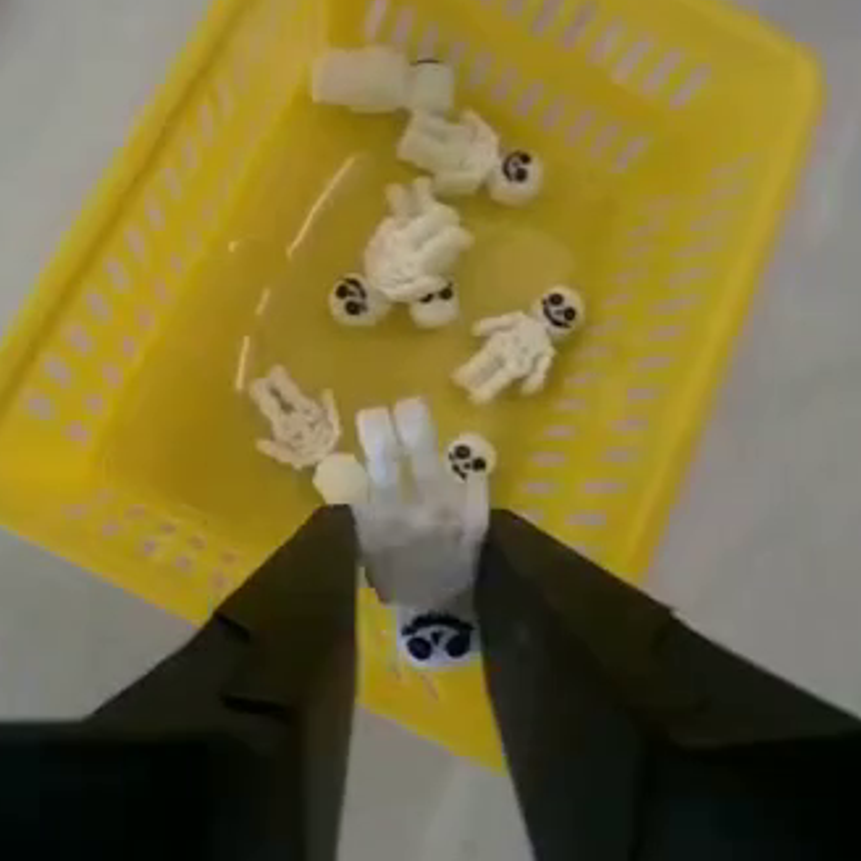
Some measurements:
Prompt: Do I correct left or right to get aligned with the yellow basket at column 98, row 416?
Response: left

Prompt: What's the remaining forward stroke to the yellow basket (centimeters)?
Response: ~6.8 cm

